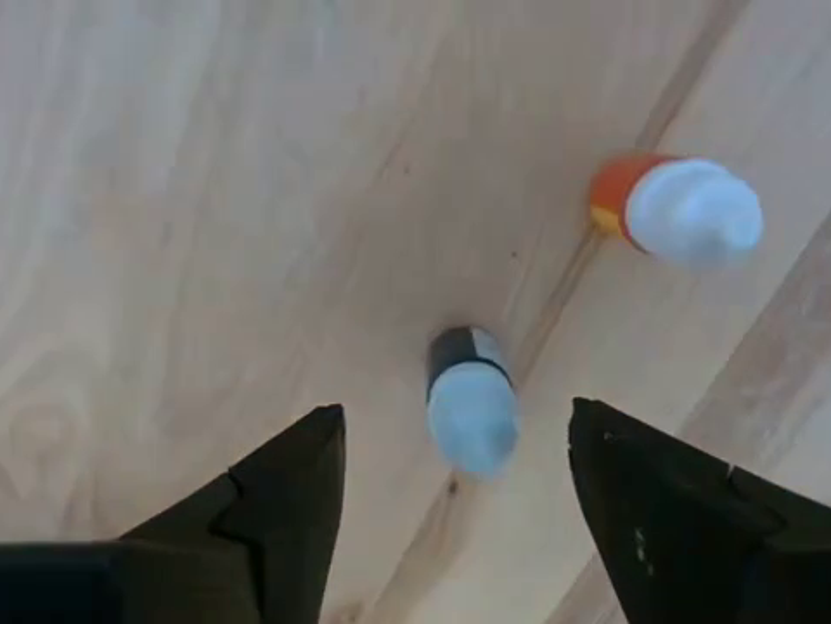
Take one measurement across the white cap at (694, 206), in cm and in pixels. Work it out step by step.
Physical size ~ 1.8 cm
Opposite edges: (694, 160), (694, 266)
Size in pixels = 266 - 160 = 106 px
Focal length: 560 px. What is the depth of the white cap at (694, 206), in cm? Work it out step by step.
Distance from the camera = focal length * physical size / size in pixels = 560 * 1.8 / 106 = 9.5 cm
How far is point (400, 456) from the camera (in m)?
0.152
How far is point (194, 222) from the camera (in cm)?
13.5
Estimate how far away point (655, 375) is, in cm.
14.2
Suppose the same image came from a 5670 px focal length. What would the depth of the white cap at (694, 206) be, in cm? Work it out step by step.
Distance from the camera = focal length * physical size / size in pixels = 5670 * 1.8 / 106 = 96.3 cm
